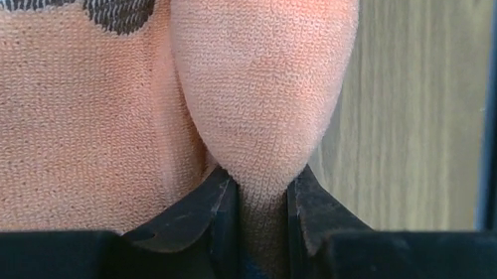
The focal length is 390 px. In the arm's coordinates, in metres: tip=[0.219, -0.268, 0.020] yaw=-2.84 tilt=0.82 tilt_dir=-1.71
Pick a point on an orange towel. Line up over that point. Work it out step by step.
Orange towel: pixel (106, 67)
Where the gripper would land: (252, 151)
Error right in the image ≈ -0.053 m
Error up in the image ≈ 0.038 m
Image right, in the arm's axes = (cos(yaw), sin(yaw)) = (cos(-2.84), sin(-2.84)) = (-0.955, -0.297)
Image up, in the arm's axes = (-sin(yaw), cos(yaw)) = (0.297, -0.955)
Move = error right · image right + error up · image up = -0.053 · (-0.955, -0.297) + 0.038 · (0.297, -0.955) = (0.062, -0.021) m
Goal = tip + move = (0.219, -0.268) + (0.062, -0.021) = (0.281, -0.289) m
Length of the move = √(0.062² + (-0.021)²) = 0.065 m
Lined up to begin with (within 0.02 m)? 0.065 ≥ 0.02, so no
